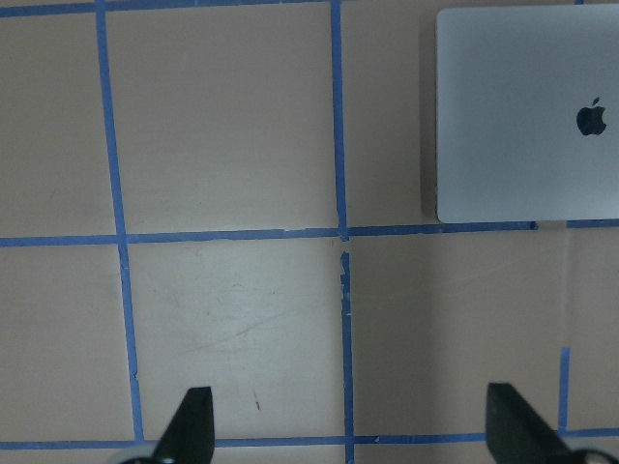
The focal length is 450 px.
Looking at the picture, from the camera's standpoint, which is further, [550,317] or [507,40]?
[550,317]

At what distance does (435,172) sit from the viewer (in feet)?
1.55

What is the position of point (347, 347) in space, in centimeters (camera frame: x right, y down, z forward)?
(4.0, 12.7, 49.9)

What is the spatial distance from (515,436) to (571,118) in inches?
16.88

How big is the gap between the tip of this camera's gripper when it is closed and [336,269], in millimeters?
328

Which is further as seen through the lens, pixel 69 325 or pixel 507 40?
pixel 69 325

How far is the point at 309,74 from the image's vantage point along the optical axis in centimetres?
46.1

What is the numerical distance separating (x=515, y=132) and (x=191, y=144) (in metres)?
0.34

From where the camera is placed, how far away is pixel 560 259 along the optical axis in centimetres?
48.2

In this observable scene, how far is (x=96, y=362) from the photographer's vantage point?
0.51 meters

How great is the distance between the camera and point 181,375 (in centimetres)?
50.6

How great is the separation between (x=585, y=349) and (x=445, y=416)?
171 mm

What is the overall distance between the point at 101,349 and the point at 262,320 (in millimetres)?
185

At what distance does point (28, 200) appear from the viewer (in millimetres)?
483

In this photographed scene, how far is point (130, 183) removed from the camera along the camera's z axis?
1.570ft

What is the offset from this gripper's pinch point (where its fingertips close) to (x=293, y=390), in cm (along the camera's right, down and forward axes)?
(-3.3, 11.9, 34.7)

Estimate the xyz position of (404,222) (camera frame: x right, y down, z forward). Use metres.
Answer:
(0.099, -0.012, 0.480)

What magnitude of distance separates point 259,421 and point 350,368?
0.399 ft

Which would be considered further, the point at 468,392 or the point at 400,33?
the point at 468,392

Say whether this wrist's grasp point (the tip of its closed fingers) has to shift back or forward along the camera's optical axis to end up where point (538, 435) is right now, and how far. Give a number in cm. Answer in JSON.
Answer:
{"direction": "back", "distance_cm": 4.7}

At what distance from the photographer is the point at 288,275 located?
1.606 ft

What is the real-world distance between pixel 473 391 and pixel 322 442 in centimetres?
18.0

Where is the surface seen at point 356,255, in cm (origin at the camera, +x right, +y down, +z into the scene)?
(4.8, 2.4, 48.6)

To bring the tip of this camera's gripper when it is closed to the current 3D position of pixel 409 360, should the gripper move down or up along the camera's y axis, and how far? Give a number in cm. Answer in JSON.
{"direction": "down", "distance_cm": 8.3}

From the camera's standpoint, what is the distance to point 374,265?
1.597 feet
